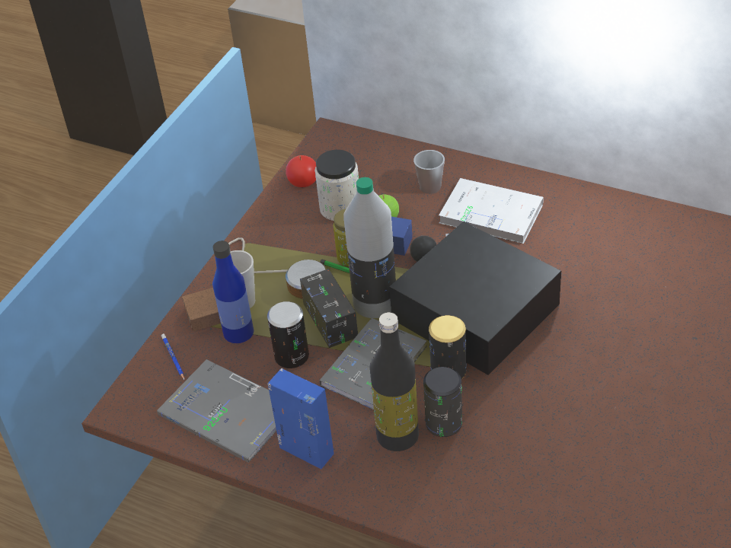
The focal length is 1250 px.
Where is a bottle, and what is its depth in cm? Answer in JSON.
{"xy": [369, 250], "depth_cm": 230.5}
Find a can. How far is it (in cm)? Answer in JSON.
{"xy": [443, 401], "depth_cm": 214.2}
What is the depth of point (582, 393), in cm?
226.6
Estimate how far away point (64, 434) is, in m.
2.632
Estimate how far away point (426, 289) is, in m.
2.349
